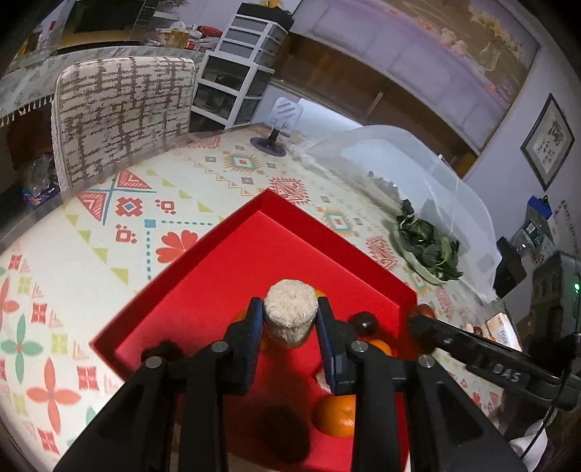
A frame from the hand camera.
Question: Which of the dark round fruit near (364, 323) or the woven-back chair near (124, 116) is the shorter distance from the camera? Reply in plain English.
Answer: I'd say the dark round fruit.

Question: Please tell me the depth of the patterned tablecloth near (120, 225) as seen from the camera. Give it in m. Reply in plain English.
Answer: That's 0.166 meters.

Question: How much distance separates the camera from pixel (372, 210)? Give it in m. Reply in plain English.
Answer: Pixel (372, 210) sits about 0.457 meters away.

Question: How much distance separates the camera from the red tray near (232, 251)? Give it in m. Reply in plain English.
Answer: 0.208 meters from the camera.

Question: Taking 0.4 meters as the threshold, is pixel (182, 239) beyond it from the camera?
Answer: No.

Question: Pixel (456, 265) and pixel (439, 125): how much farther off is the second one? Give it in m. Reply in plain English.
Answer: Pixel (439, 125) is farther by 0.729 meters.

